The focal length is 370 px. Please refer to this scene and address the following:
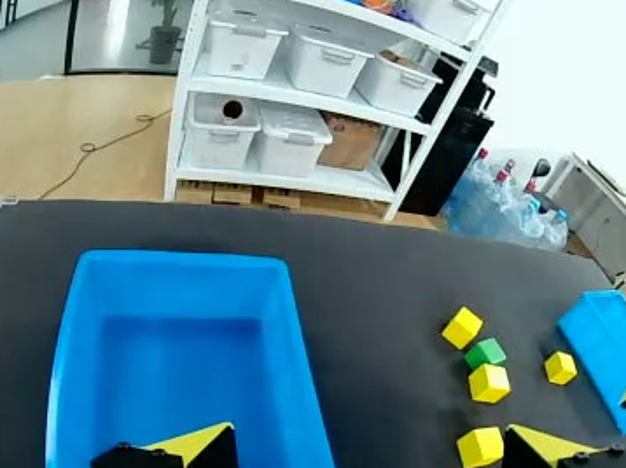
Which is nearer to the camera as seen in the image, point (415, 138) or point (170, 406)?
point (170, 406)

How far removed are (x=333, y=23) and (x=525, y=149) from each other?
63.80 inches

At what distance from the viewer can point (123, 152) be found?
176.2cm

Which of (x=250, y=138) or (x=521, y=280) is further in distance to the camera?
(x=250, y=138)

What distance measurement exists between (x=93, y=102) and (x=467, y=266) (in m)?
2.593

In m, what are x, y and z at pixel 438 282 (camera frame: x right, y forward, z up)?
(0.163, 0.459, -0.061)

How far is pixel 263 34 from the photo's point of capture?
1.232 meters

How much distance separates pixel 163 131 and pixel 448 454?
2165mm

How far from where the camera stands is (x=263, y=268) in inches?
11.44

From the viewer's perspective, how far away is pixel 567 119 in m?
2.140

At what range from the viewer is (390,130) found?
6.300 ft

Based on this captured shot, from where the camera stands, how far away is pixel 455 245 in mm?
544

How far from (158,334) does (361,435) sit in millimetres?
193

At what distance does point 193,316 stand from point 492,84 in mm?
2271

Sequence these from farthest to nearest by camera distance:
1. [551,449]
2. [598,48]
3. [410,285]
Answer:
[598,48] > [410,285] > [551,449]

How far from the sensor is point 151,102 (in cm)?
226.4

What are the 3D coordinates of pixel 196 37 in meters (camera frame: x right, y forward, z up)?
(-0.445, 1.176, 0.733)

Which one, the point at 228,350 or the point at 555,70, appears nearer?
the point at 228,350

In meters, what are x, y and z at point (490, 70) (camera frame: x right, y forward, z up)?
(0.897, 1.681, 0.922)

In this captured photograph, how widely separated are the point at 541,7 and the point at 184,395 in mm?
2524

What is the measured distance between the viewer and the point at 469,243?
563 mm

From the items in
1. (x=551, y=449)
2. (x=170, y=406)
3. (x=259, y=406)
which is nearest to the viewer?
(x=551, y=449)

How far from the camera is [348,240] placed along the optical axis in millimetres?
469
